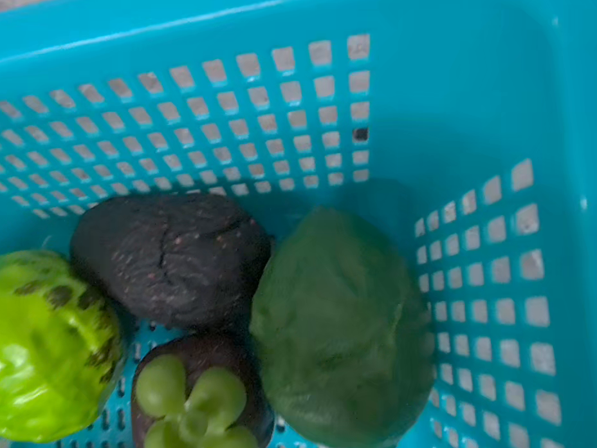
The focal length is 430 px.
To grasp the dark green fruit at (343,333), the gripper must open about 6.7 cm.
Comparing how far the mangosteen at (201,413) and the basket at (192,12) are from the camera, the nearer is the basket.
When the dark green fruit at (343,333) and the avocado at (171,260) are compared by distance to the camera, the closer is the dark green fruit.
